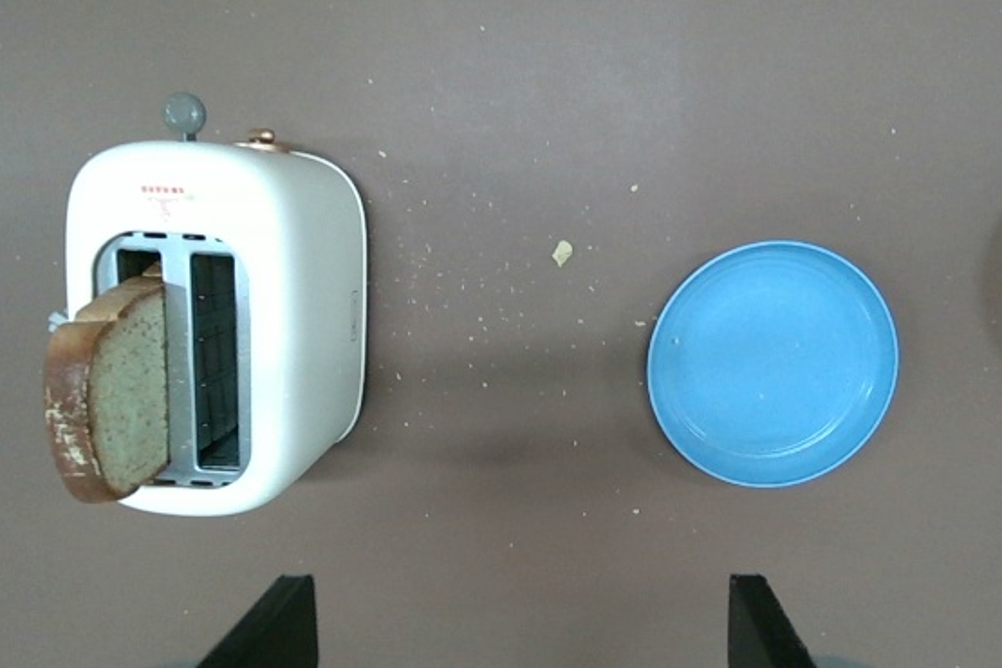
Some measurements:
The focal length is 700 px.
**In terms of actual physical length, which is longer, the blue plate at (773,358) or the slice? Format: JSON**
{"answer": "blue plate"}

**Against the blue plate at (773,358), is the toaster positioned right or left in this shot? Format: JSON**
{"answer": "left"}

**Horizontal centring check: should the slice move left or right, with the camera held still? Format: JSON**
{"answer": "right"}

